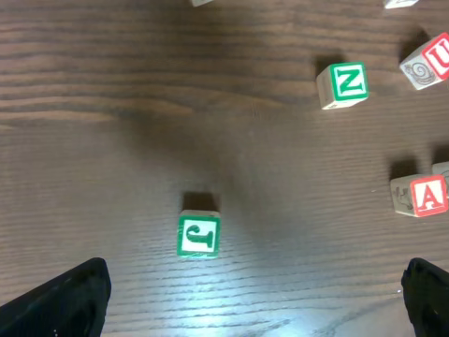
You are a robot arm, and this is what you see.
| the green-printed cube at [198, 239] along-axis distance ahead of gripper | 10.1 cm |
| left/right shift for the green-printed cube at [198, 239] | left by 3.9 cm |
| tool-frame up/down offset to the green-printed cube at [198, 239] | down by 6.7 cm |
